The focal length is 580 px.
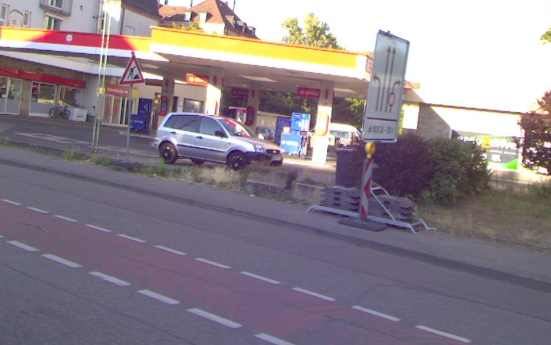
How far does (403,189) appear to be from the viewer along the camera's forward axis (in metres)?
12.5

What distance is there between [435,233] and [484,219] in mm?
1923

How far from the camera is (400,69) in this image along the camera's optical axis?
11.5m

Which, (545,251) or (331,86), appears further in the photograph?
(331,86)

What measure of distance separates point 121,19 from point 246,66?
188ft

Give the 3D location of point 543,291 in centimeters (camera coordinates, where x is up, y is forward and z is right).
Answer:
(-157, 788, 369)

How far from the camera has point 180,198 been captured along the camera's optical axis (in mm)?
12031

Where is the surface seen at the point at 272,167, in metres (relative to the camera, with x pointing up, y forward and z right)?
(0.12, 13.81, -0.05)

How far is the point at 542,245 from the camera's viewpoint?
33.1 ft

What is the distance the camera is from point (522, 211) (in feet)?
46.2

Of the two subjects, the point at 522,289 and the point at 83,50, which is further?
the point at 83,50

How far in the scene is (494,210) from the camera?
13.8m

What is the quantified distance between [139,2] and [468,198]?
7126 cm

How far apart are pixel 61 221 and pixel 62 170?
664 centimetres

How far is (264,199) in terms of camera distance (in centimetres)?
1284

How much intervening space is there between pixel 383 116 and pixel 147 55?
54.9 ft

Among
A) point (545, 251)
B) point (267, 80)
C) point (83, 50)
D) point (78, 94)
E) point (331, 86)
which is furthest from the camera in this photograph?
point (78, 94)

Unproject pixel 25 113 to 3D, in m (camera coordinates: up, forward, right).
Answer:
(3.71, 38.37, -16.13)

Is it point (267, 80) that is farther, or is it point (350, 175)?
point (267, 80)

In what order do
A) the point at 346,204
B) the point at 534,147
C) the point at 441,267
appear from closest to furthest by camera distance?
the point at 441,267
the point at 346,204
the point at 534,147

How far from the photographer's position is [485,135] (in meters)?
29.8

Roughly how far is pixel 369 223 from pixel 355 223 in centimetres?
30

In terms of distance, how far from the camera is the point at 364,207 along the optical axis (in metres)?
10.6
